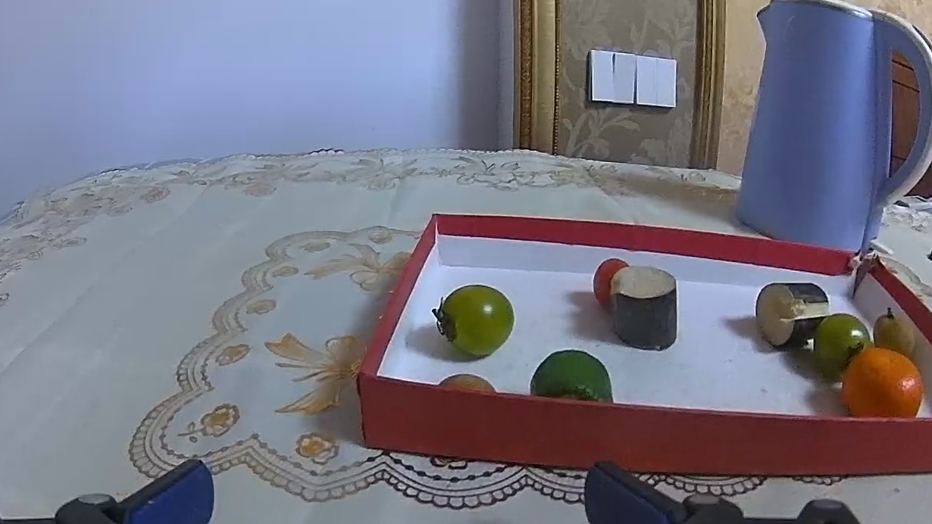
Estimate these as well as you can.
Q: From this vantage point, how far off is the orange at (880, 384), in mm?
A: 183 mm
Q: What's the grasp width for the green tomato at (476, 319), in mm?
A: 32 mm
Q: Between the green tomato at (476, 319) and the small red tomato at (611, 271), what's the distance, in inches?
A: 3.6 in
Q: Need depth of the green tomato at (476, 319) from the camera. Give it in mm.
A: 250 mm
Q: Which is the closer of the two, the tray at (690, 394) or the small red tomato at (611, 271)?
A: The tray
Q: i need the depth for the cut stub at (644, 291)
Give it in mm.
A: 252 mm
